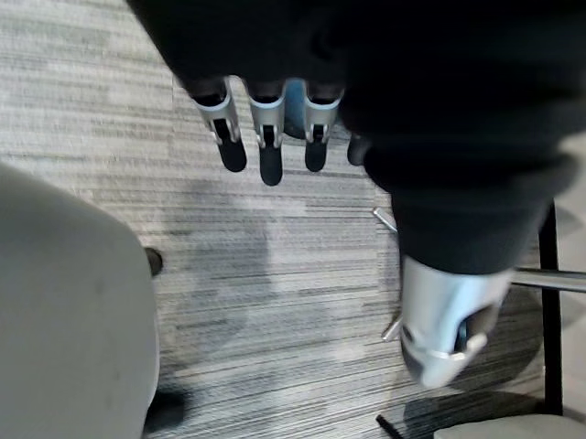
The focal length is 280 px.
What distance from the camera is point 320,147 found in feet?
0.51

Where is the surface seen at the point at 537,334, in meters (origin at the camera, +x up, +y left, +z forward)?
(-0.333, -0.730, 0.850)

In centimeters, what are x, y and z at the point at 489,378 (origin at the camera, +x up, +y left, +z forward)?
(-42.0, -52.1, 76.5)

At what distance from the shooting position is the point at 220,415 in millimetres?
523

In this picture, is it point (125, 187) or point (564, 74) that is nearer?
point (564, 74)

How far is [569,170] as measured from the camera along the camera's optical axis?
0.198 ft

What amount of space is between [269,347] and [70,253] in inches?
18.85

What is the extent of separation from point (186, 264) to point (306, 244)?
0.808ft

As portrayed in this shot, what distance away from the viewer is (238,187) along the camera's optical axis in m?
0.56

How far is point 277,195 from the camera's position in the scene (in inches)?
23.39

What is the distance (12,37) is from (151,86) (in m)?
0.22

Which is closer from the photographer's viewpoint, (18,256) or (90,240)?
(18,256)

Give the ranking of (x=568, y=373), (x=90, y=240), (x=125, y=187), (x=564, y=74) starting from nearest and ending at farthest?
(x=564, y=74) → (x=90, y=240) → (x=125, y=187) → (x=568, y=373)

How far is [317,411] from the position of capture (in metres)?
0.59

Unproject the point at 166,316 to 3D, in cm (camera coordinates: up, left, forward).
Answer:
(-16.4, 24.5, 50.2)

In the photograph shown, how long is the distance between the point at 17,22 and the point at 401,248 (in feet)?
2.35

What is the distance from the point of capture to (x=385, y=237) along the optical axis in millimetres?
684

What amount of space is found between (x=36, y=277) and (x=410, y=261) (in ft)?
0.53

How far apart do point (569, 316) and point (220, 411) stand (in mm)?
918

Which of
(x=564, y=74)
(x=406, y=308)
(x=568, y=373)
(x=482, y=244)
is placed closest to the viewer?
(x=564, y=74)

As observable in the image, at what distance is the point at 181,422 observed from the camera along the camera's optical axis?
1.645 feet

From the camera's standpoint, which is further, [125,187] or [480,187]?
[125,187]

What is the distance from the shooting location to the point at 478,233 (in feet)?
0.22
